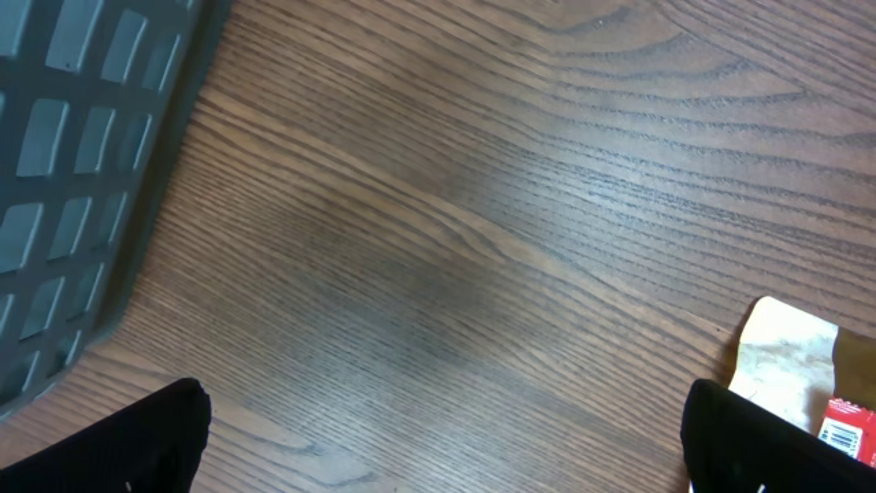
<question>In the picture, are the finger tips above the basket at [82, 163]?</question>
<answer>No.</answer>
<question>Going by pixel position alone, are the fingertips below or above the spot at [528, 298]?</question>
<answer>Below.</answer>
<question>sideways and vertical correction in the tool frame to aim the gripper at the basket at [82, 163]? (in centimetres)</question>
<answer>Left 13.3 centimetres and up 2.8 centimetres.</answer>
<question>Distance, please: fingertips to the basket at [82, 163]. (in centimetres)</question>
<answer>About 16.4 centimetres.</answer>
